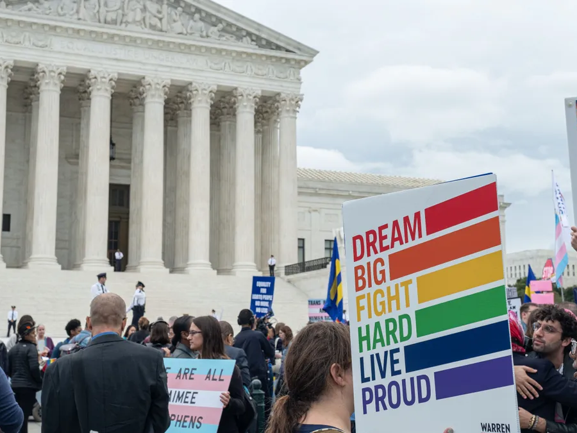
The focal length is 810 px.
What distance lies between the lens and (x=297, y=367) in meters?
3.50

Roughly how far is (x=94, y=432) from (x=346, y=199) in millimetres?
50155

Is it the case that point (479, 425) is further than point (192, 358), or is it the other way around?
point (192, 358)

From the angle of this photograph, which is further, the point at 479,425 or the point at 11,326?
the point at 11,326

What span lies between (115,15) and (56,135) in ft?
23.9

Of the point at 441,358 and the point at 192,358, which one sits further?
the point at 192,358

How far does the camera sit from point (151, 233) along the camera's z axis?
1645 inches

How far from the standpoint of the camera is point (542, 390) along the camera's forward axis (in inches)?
204

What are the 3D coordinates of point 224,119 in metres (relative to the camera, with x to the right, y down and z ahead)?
(-3.75, -5.63, 47.16)

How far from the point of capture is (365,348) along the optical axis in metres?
3.59

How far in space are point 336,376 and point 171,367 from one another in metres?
4.23

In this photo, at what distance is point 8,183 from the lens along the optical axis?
144 ft

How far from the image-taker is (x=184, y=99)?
45.3m

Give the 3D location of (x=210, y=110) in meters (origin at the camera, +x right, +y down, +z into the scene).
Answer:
(-4.57, -6.21, 47.56)

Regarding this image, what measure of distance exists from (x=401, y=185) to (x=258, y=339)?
164 feet

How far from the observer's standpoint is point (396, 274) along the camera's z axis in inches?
144

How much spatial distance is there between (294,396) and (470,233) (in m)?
1.02

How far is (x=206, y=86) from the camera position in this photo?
43463 mm

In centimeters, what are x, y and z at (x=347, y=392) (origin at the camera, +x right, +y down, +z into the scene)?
(26, 77, 358)

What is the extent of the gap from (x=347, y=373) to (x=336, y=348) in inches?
4.8

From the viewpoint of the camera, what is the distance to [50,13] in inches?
1609

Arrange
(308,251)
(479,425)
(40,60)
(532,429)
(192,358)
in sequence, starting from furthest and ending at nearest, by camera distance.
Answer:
(308,251) > (40,60) > (192,358) > (532,429) > (479,425)

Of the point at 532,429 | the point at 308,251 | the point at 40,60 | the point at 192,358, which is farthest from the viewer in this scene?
the point at 308,251
